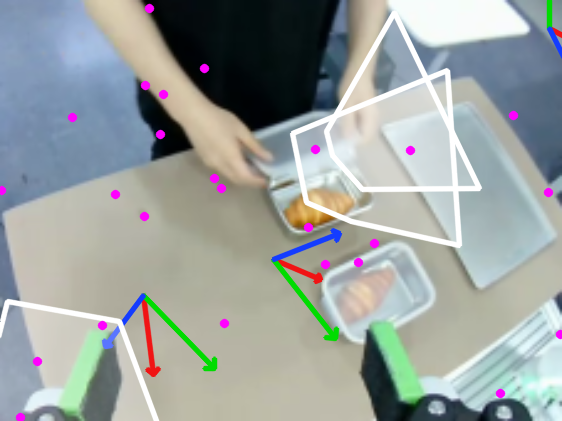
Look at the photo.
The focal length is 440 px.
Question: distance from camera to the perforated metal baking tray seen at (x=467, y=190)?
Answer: Estimated at 94.4cm.

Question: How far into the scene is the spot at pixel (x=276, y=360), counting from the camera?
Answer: I'd estimate 70.8cm.

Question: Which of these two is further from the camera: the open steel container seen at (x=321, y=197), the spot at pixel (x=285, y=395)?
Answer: Looks like the open steel container seen at (x=321, y=197).

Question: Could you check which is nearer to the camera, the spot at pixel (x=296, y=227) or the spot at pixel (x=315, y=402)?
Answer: the spot at pixel (x=315, y=402)

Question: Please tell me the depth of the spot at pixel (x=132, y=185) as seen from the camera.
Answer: The depth is 80.1cm.

